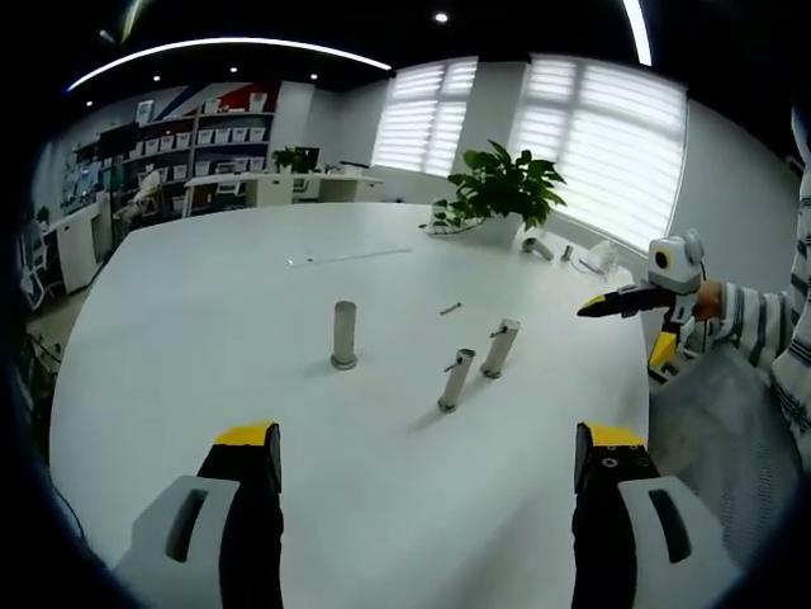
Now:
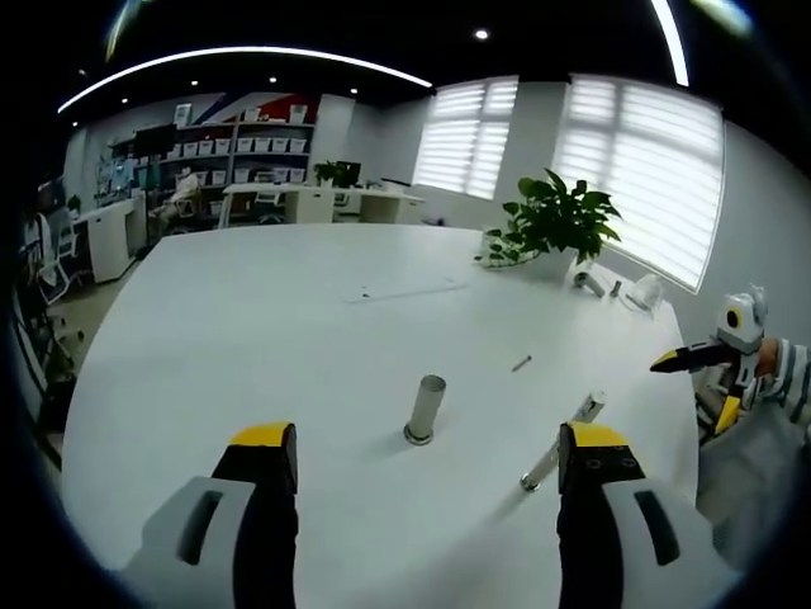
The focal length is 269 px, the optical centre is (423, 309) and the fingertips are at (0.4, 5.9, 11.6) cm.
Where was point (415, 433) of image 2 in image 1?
[339, 359]
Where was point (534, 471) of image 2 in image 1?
[446, 390]
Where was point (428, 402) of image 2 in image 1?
[345, 325]
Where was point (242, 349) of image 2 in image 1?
[204, 309]
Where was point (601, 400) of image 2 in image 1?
[514, 326]
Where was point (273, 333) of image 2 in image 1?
[230, 294]
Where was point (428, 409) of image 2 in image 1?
[346, 334]
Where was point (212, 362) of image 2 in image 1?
[179, 321]
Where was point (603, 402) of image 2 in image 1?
[517, 328]
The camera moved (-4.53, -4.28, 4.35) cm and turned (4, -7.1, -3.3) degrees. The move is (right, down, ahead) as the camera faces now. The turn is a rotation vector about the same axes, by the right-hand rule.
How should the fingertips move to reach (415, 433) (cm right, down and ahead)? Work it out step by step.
Same point in image 1: (339, 359)
Lens distortion: too large to triangulate
Estimated depth ≈ 21.2 cm
Right of the camera ≈ -0.7 cm
Down from the camera ≈ 10.5 cm
From the fingertips = (right, down, depth) - fingertips = (-0.7, 10.5, 21.2) - (0.4, 5.9, 11.6) = (-1.1, 4.6, 9.6) cm
Between the fingers? no
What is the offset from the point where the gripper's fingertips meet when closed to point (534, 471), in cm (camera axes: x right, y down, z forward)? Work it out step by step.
Same point in image 1: (446, 390)
Lens distortion: too large to triangulate
Estimated depth ≈ 17.4 cm
Right of the camera ≈ 8.8 cm
Down from the camera ≈ 13.0 cm
From the fingertips = (right, down, depth) - fingertips = (8.8, 13.0, 17.4) - (0.4, 5.9, 11.6) = (8.4, 7.1, 5.8) cm
Between the fingers? no
